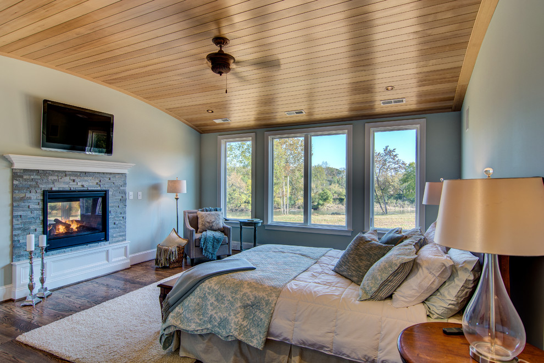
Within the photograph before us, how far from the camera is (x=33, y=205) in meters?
3.57

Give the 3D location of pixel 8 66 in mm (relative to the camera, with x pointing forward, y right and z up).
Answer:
(3375, -3015, 1311)

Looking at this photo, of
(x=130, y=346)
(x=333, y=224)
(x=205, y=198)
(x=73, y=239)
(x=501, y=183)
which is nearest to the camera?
(x=501, y=183)

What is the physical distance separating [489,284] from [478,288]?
52 millimetres

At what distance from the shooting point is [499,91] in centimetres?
194

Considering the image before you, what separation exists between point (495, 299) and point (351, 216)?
394 centimetres

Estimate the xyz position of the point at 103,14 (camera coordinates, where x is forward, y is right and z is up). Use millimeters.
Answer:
(2578, -1477, 1463)

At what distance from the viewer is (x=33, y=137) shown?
3.60 m

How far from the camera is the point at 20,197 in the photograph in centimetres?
345

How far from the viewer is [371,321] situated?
1787 mm

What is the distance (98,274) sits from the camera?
4.22 m

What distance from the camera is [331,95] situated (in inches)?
163

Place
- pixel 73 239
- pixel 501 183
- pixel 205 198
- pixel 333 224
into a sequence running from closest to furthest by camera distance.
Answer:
pixel 501 183 → pixel 73 239 → pixel 333 224 → pixel 205 198

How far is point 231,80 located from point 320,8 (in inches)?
68.6

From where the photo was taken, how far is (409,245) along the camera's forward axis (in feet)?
6.95

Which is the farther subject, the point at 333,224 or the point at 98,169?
the point at 333,224

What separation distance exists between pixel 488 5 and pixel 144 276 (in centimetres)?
483

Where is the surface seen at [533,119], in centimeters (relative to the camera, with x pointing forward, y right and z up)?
(134, 119, 28)

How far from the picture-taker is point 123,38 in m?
2.98

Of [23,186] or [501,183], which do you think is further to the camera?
[23,186]

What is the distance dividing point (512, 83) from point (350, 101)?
270 cm

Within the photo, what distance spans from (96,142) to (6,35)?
1.54 meters

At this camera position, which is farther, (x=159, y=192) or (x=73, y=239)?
(x=159, y=192)
